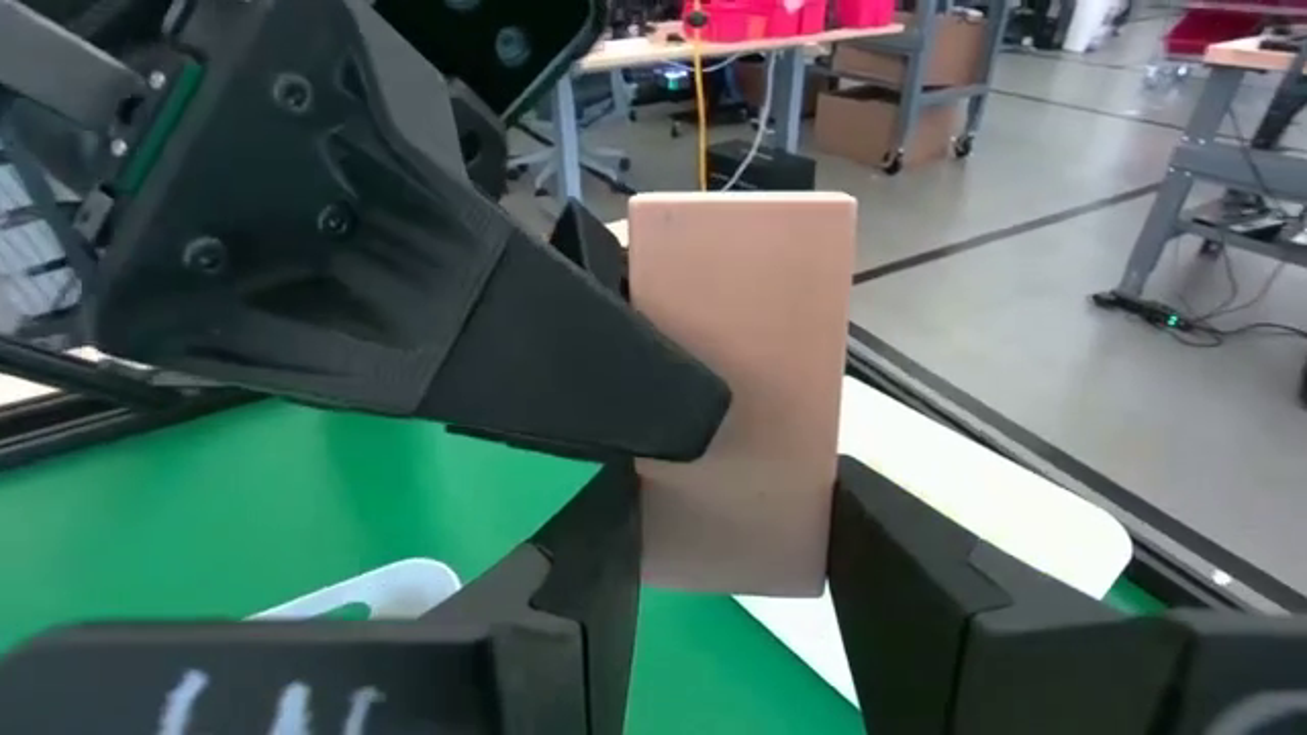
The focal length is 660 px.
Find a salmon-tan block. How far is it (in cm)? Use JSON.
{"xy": [740, 388], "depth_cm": 9.0}
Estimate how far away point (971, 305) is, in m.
2.310
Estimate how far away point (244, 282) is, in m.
0.081
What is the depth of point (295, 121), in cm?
7.9
